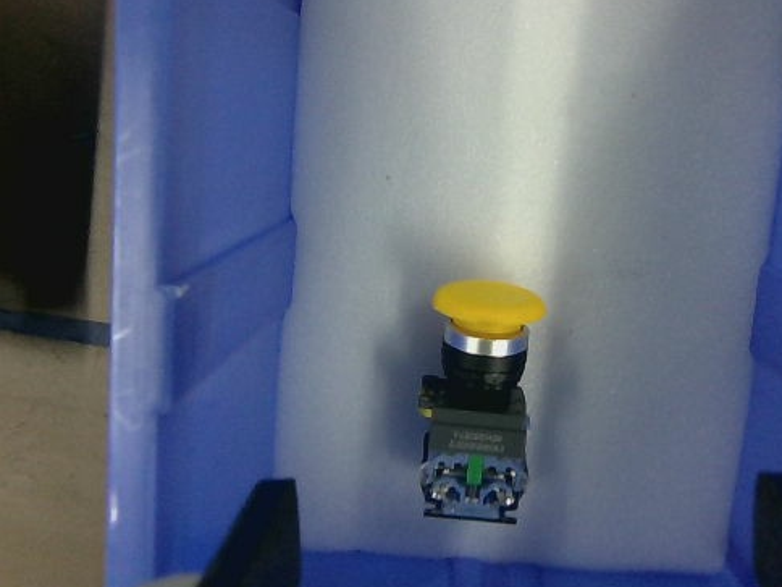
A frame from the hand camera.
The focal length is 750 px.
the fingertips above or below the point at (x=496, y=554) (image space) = above
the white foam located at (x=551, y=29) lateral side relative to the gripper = right
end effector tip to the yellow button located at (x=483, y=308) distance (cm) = 9.7
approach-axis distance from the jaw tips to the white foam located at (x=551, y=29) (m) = 0.116
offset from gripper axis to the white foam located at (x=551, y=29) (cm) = 1.7 to the right, 11.3 up
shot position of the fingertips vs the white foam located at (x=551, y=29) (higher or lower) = lower
